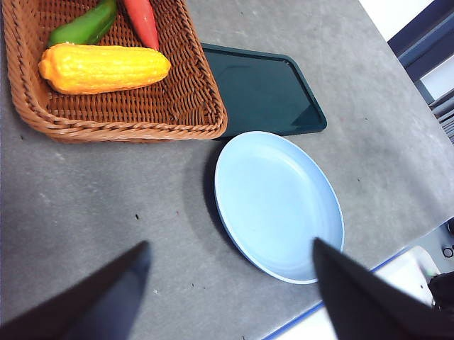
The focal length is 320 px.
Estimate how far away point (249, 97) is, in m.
0.498
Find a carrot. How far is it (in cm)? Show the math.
Pixel: (142, 20)
Opposite edges: (133, 27), (154, 20)
Apparent size = √((154 - 133)² + (27 - 20)²) = 22 px
Physical size ≈ 2.8 cm
Distance = focal length · physical size / apparent size = 320 · 2.8 / 22 = 40.7 cm
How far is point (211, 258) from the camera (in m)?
0.338
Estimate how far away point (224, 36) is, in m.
0.544
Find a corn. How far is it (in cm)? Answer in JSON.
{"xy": [104, 68], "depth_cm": 30.8}
